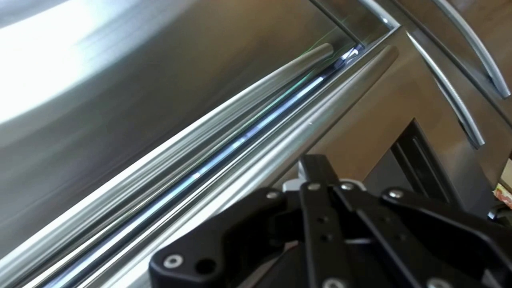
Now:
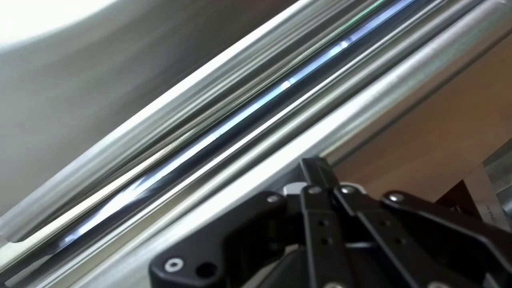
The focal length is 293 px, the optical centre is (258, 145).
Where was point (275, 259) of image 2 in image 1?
on the gripper
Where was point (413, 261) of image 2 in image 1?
on the gripper
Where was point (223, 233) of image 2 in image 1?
on the gripper
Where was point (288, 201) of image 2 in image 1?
on the gripper
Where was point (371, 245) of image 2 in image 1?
on the gripper
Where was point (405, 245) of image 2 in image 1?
on the gripper
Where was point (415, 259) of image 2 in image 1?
on the gripper
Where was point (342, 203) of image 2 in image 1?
on the gripper
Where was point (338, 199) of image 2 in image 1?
on the gripper
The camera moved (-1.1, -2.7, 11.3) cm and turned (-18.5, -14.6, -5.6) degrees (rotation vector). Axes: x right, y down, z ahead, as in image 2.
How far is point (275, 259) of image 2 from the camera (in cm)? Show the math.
Same point in image 1: it moves with the camera, so can't triangulate
Depth by eye ≈ 12.0 cm
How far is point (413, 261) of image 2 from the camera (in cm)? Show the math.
Same point in image 1: it moves with the camera, so can't triangulate
Depth by eye ≈ 7.7 cm
